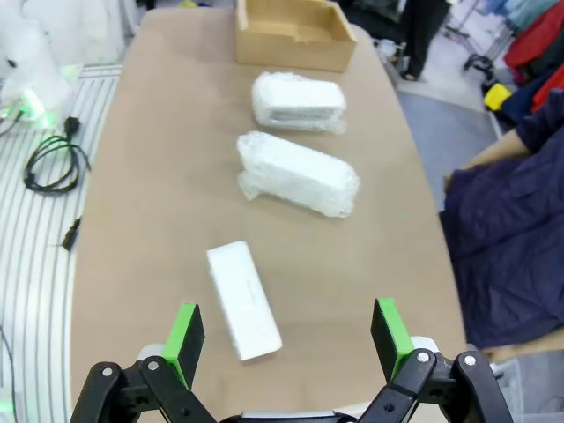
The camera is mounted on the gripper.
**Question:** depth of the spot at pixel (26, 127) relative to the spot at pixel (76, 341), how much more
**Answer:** Around 24.7 centimetres.

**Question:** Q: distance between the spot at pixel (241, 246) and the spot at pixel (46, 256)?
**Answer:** Around 42.8 centimetres.

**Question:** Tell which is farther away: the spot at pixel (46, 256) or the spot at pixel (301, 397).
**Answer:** The spot at pixel (46, 256).

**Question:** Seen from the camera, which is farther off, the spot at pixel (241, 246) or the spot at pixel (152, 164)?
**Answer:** The spot at pixel (152, 164).

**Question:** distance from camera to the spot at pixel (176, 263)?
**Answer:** Around 42.0 centimetres.

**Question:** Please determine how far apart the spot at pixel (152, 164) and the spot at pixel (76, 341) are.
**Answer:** Around 29.2 centimetres.

